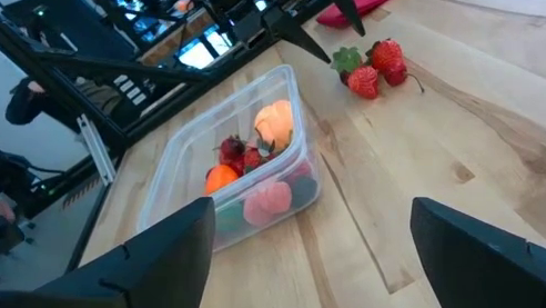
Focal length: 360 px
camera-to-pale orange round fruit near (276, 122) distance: 35.1 cm
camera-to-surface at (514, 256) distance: 6.8 cm
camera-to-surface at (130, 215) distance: 51.2 cm
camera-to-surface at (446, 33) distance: 37.4 cm
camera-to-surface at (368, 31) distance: 48.9 cm
